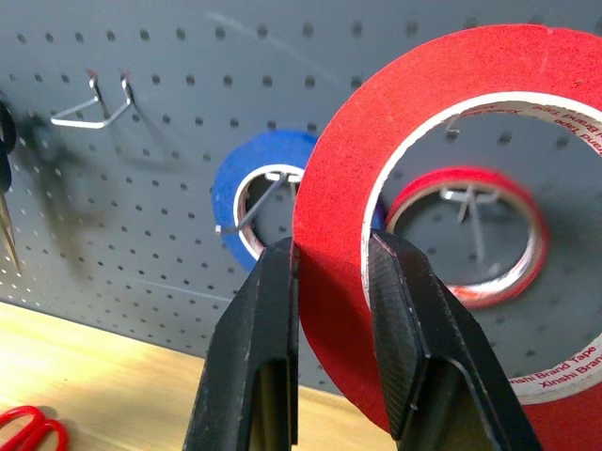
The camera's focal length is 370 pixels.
[INFO] distant one of the spot at pixel (186, 173), the spot at pixel (586, 199): the spot at pixel (186, 173)
[INFO] nearer item, the spot at pixel (326, 370) vs the spot at pixel (440, 342): the spot at pixel (440, 342)
[INFO] the spot at pixel (581, 133) depth (from camera): 10.0 centimetres
[INFO] measured depth of the spot at pixel (267, 272): 7.9 centimetres
[INFO] estimated 3D distance, the spot at pixel (186, 173) to the spot at pixel (267, 272): 19.6 centimetres
[INFO] the spot at pixel (430, 121) camera range: 9.2 centimetres
